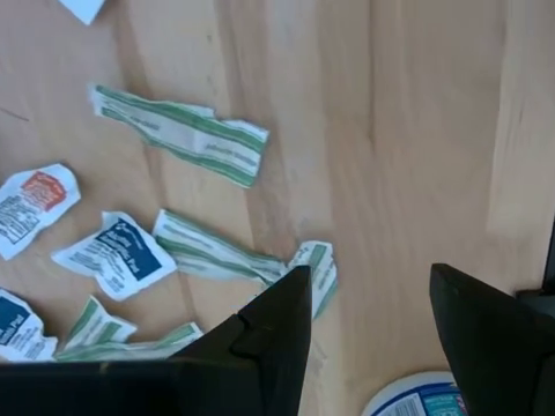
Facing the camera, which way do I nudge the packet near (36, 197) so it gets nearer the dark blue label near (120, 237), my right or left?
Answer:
left
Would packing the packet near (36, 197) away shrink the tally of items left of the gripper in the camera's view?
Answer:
yes
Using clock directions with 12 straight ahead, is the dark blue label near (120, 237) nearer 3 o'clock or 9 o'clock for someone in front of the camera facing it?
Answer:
3 o'clock
